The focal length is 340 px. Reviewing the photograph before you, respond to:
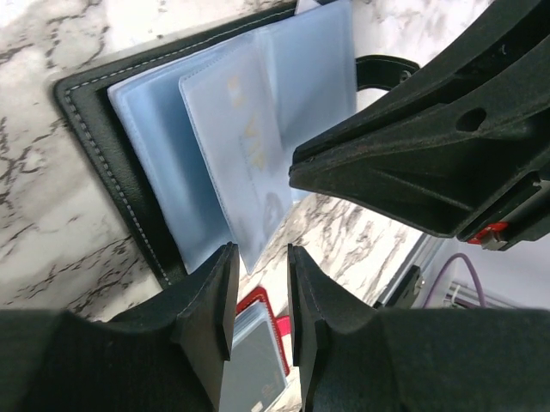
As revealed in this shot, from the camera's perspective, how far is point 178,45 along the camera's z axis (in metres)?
0.12

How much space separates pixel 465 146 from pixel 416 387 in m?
0.12

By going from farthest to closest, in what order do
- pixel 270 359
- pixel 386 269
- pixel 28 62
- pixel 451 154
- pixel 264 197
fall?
pixel 386 269 → pixel 270 359 → pixel 264 197 → pixel 451 154 → pixel 28 62

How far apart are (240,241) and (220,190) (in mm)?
29

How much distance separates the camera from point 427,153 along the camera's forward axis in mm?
130

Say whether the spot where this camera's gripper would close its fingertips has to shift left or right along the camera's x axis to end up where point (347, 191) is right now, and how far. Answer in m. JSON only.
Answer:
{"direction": "right", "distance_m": 0.039}

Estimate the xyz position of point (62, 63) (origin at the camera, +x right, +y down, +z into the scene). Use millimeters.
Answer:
(-66, -44, 101)

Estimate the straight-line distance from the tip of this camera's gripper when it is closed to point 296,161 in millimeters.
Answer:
49

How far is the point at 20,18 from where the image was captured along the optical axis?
91mm

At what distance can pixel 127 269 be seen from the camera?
0.14m

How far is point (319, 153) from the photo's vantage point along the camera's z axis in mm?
160

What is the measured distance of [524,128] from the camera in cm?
10.4

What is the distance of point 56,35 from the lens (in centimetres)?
9.8

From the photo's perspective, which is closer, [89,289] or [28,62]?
[28,62]

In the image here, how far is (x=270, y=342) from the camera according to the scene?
21.4cm

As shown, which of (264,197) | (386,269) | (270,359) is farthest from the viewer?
(386,269)

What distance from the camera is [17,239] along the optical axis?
107mm

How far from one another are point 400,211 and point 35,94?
14.6cm

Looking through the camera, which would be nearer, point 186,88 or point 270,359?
point 186,88

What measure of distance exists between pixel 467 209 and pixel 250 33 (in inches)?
4.60

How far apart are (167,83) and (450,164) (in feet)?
0.37

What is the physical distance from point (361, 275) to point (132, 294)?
24.1 cm

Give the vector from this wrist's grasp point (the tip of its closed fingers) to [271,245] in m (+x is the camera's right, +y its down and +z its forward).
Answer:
(0.003, 0.003, 0.059)

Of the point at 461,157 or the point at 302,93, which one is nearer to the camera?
the point at 461,157

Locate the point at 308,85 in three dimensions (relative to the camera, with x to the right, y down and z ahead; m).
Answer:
(0.016, -0.065, 0.175)

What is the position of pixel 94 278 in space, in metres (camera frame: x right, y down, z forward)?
(-0.071, 0.027, 0.130)

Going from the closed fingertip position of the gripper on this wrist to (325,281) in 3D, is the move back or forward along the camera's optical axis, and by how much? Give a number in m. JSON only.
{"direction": "back", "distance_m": 0.050}
